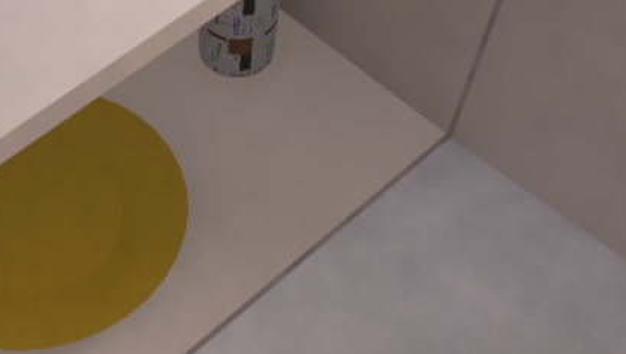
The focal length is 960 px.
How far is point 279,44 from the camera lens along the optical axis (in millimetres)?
693

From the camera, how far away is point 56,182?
0.60 m

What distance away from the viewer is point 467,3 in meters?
0.58

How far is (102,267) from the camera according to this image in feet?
1.87

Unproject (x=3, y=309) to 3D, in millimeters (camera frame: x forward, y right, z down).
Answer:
(542, -180, 77)

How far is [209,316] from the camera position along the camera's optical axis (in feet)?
1.85

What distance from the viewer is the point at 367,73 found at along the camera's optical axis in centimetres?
68.4

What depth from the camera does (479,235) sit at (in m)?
0.63

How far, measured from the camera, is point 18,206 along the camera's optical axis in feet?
1.94
